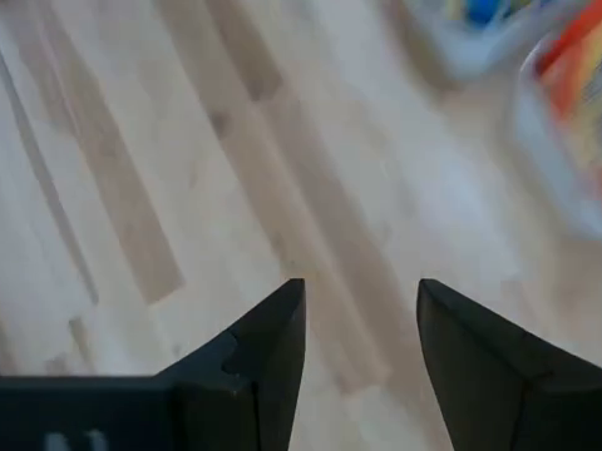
Say which is more distant from the camera: the spot at pixel 597,248 or the spot at pixel 59,45. Tell me briefly.
The spot at pixel 59,45 lies farther out.
Estimate the extra distance from the camera to the spot at pixel 371,427 compared with the spot at pixel 598,158. Give it in cm. Tell me briefly.
Depth difference is 11.4 centimeters.
Checking: how far is the spot at pixel 597,248 from the spot at pixel 371,427? Give it in cm. Tell me briefly.
Around 22.0 centimeters, point to point.
I need the actual distance from the spot at pixel 59,45 to the spot at pixel 598,158, not the on-screen one. Give it in cm. Tell me briefly.
Around 49.1 centimeters.
